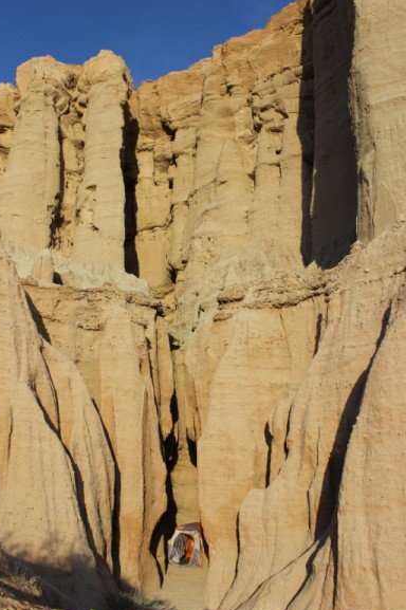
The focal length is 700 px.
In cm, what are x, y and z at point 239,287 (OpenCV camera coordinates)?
(101, -50, 1928)

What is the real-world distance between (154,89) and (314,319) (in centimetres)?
1703

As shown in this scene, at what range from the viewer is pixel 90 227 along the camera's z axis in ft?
83.4

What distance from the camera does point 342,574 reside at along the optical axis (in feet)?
36.8

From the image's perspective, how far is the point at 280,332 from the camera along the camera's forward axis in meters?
17.9

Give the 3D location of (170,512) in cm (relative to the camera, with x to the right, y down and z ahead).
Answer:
(-98, 627, 2105)

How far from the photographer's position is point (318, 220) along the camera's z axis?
66.6 ft

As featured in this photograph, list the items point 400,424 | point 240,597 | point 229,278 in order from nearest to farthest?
point 400,424 < point 240,597 < point 229,278

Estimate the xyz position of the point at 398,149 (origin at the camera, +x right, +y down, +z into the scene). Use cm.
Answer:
(443, -353, 1577)

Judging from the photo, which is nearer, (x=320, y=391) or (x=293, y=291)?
(x=320, y=391)

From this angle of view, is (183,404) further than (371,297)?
Yes

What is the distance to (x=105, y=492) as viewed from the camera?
16316mm

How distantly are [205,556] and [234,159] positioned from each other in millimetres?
13907

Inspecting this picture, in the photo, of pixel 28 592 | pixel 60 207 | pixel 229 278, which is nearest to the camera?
pixel 28 592

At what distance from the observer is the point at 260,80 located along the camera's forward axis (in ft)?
82.6

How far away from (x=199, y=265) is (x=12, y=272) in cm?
920

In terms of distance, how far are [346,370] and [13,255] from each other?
1251 centimetres

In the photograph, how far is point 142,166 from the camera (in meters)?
30.6

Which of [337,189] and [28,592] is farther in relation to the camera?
[337,189]

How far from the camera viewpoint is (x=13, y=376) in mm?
15217

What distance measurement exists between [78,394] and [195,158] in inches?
568

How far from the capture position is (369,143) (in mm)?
16509

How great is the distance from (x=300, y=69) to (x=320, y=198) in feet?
19.8
